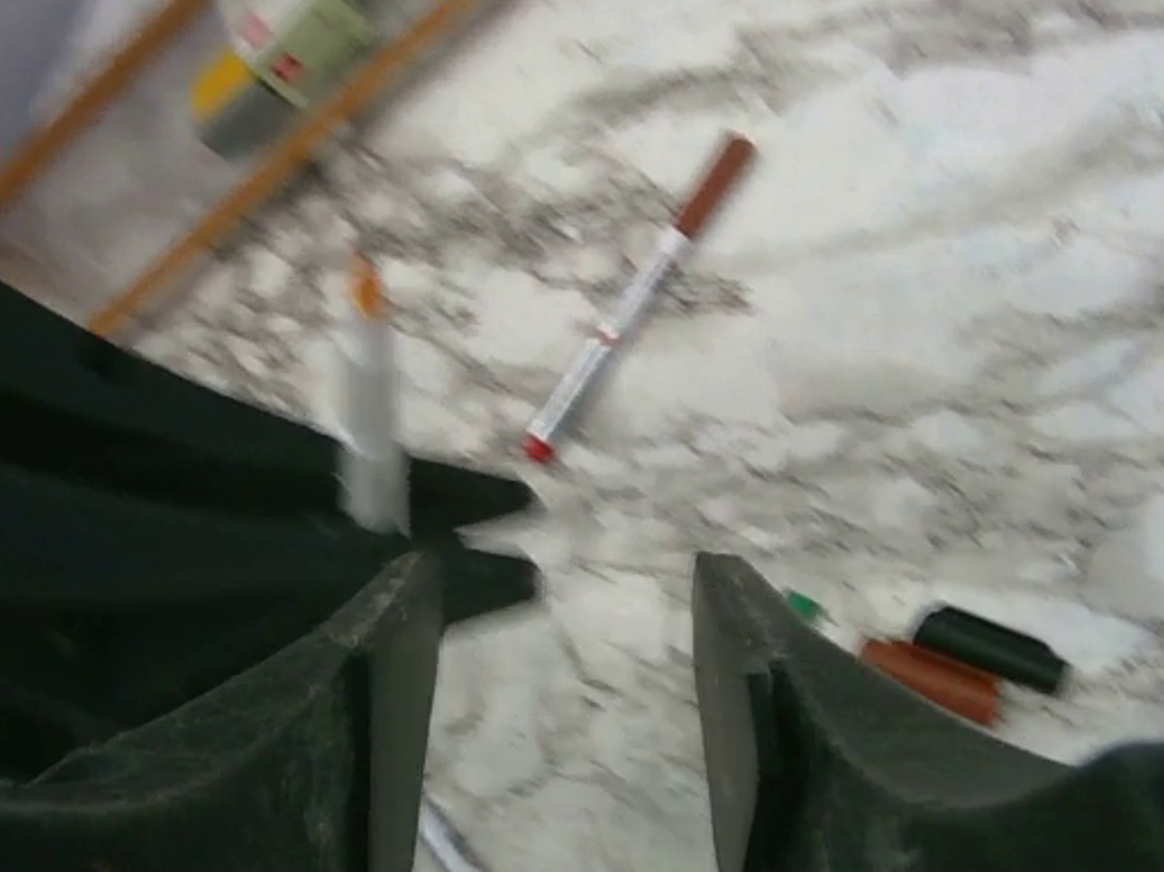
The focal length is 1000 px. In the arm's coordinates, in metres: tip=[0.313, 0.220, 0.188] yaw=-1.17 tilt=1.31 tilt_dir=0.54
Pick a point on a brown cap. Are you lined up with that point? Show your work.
Brown cap: at (947, 674)
Spot straight below the gripper: (865, 712)
Gap right in the image ≈ 0.026 m
Gap up in the image ≈ 0.007 m
Image right, in the arm's axes = (cos(yaw), sin(yaw)) = (cos(-1.17), sin(-1.17)) = (0.390, -0.921)
Image up, in the arm's axes = (-sin(yaw), cos(yaw)) = (0.921, 0.390)
Move = gap right · image right + gap up · image up = 0.026 · (0.390, -0.921) + 0.007 · (0.921, 0.390) = (0.017, -0.021) m
Target = tip + move = (0.313, 0.220) + (0.017, -0.021) = (0.330, 0.199) m
Distance to move = √(0.017² + (-0.021)²) = 0.027 m
Lined up (within 0.02 m)? 0.027 ≥ 0.02, so no
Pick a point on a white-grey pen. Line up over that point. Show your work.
White-grey pen: at (442, 838)
Spot straight below the gripper: (865, 712)
Gap right in the image ≈ -0.149 m
Gap up in the image ≈ -0.032 m
Image right, in the arm's axes = (cos(yaw), sin(yaw)) = (cos(-1.17), sin(-1.17)) = (0.390, -0.921)
Image up, in the arm's axes = (-sin(yaw), cos(yaw)) = (0.921, 0.390)
Move = gap right · image right + gap up · image up = -0.149 · (0.390, -0.921) + (-0.032) · (0.921, 0.390) = (-0.088, 0.125) m
Target = tip + move = (0.313, 0.220) + (-0.088, 0.125) = (0.225, 0.345) m
Distance to move = √((-0.088)² + 0.125²) = 0.153 m
Lined up before moving (within 0.02 m)? 0.153 ≥ 0.02, so no
